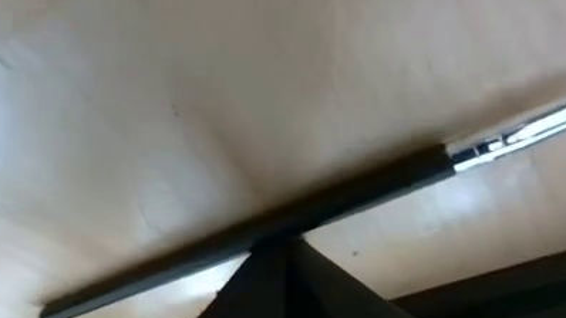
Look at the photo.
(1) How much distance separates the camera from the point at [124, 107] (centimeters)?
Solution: The point at [124, 107] sits about 6.2 cm away.
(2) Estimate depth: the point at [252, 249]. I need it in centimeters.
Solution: Around 9.4 cm.
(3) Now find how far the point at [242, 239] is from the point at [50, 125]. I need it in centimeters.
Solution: Looks like 4.5 cm.
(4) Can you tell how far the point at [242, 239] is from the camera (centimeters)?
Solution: The camera is 9.3 cm from the point at [242, 239].
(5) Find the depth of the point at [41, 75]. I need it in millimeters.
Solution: Looks like 56 mm.
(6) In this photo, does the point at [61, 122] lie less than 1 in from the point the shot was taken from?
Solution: No
